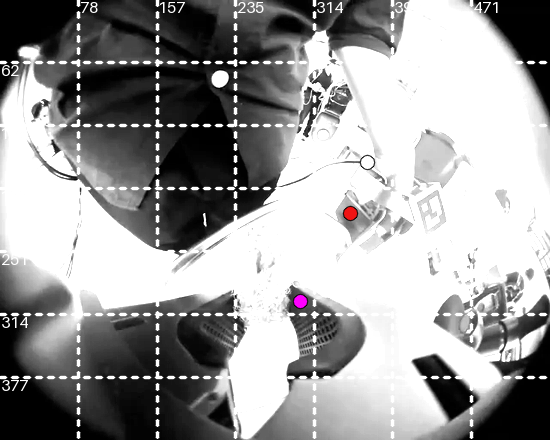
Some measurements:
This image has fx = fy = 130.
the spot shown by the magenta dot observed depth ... 0.082 metres
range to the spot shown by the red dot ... 0.209 metres
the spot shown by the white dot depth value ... 0.160 metres
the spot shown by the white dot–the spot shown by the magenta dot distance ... 0.202 metres
